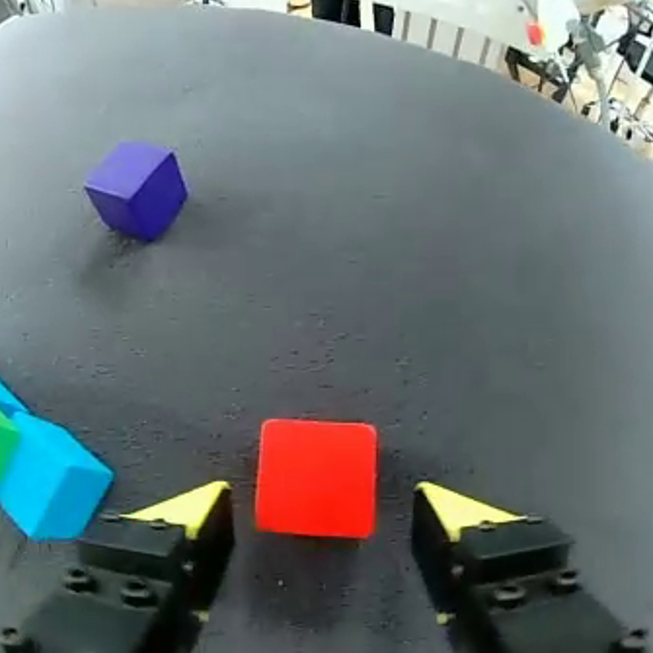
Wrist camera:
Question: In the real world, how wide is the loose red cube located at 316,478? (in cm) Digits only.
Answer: 3.1

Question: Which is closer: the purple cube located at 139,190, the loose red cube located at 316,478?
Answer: loose red cube

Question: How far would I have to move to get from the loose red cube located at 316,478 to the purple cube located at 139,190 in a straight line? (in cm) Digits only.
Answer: 12.5

